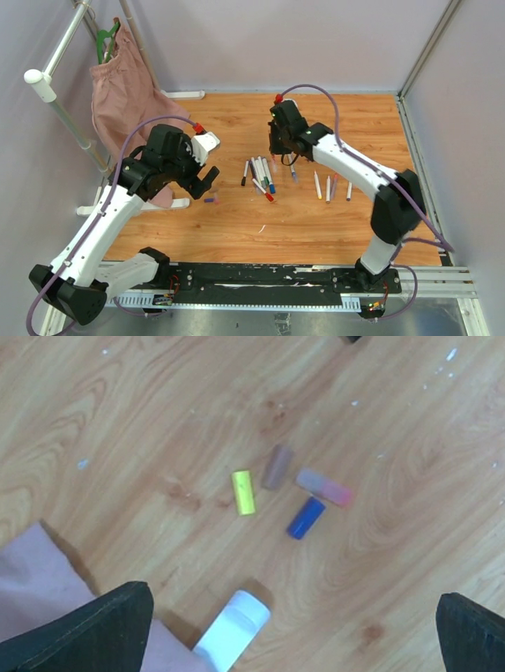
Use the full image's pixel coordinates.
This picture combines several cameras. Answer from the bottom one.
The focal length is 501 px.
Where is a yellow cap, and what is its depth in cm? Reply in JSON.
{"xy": [242, 492], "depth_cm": 34.9}
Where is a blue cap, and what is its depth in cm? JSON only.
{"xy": [305, 517], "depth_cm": 34.7}
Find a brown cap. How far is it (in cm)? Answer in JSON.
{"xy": [276, 467], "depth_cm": 34.3}
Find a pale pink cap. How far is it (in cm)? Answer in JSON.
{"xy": [326, 485], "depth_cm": 34.2}
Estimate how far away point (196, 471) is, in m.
0.360
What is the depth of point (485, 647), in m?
0.111
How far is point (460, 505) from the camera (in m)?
0.340
